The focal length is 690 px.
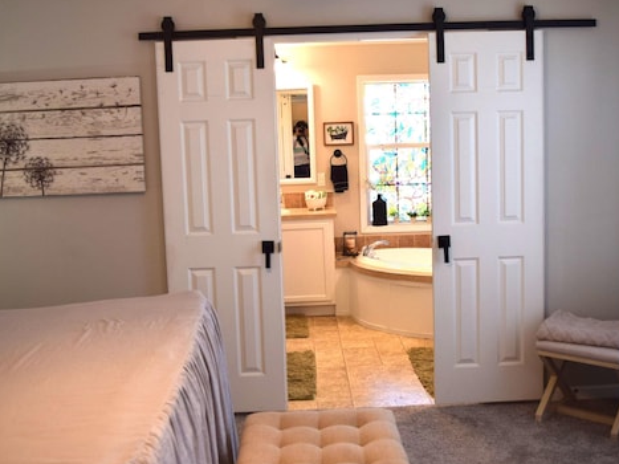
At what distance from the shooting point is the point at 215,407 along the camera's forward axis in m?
2.36

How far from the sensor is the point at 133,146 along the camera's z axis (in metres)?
3.69

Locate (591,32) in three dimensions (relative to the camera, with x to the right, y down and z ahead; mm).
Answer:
(1506, -1064, 3649)

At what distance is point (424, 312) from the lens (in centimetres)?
520

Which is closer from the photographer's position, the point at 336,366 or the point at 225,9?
the point at 225,9

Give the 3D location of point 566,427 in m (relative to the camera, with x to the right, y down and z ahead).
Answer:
(1.30, 0.99, 3.45)

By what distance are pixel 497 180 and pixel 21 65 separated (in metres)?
2.62

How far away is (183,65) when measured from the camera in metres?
3.63

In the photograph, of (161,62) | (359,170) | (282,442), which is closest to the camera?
(282,442)

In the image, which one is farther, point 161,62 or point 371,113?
point 371,113

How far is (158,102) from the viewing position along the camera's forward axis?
3650 mm

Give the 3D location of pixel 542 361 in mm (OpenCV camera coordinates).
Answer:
(1257, 696, 3686)

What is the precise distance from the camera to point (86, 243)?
3.79 metres

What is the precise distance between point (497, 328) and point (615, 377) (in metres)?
0.75

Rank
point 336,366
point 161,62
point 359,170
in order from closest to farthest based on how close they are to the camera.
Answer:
point 161,62
point 336,366
point 359,170

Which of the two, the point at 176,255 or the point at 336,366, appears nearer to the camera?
the point at 176,255

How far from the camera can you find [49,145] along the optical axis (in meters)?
3.70

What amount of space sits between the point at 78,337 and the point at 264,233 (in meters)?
1.56

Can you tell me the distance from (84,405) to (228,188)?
211 cm

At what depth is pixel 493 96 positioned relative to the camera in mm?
3624

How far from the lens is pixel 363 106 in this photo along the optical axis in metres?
6.14

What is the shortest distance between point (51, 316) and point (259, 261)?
136cm

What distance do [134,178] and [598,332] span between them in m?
2.49
